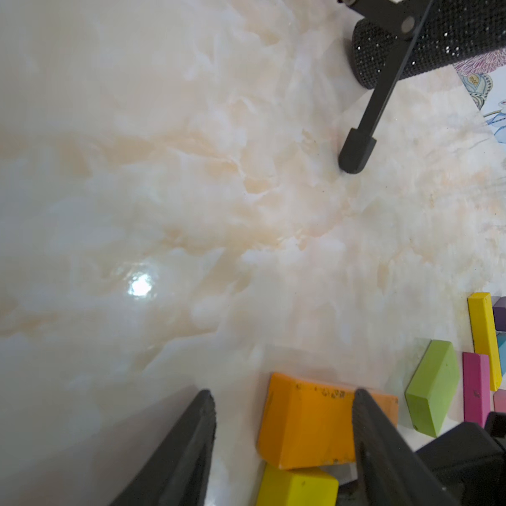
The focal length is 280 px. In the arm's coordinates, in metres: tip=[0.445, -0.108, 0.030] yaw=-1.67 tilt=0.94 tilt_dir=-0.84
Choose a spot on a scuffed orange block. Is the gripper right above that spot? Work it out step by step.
Scuffed orange block: pixel (305, 421)
Spot straight below the gripper: (250, 393)
Offset right in the picture ≈ 0.017 m
Offset up in the picture ≈ -0.009 m
Picture right, in the arm's axes = (cos(yaw), sin(yaw)) = (cos(-1.67), sin(-1.67)) = (-0.099, -0.995)
Picture up, in the arm's axes = (-sin(yaw), cos(yaw)) = (0.995, -0.099)
Move = offset right · picture right + offset up · picture up = 0.017 · (-0.099, -0.995) + (-0.009) · (0.995, -0.099) = (-0.011, -0.016) m
Goal = tip + move = (0.445, -0.108) + (-0.011, -0.016) = (0.434, -0.124) m
Distance to move = √((-0.011)² + (-0.016)²) = 0.019 m
Lined up (within 0.02 m)? 0.019 < 0.02, so yes
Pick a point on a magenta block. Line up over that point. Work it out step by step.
Magenta block: pixel (476, 384)
Spot straight below the gripper: (250, 393)
Offset right in the picture ≈ 0.251 m
Offset up in the picture ≈ -0.039 m (measured parallel to the ground, though from here the point appears above the landing spot)
Picture right, in the arm's axes = (cos(yaw), sin(yaw)) = (cos(-1.67), sin(-1.67)) = (-0.099, -0.995)
Picture up, in the arm's axes = (-sin(yaw), cos(yaw)) = (0.995, -0.099)
Move = offset right · picture right + offset up · picture up = 0.251 · (-0.099, -0.995) + (-0.039) · (0.995, -0.099) = (-0.064, -0.246) m
Goal = tip + move = (0.445, -0.108) + (-0.064, -0.246) = (0.381, -0.354) m
Distance to move = √((-0.064)² + (-0.246)²) = 0.254 m
Lined up before moving (within 0.02 m)? 0.254 ≥ 0.02, so no
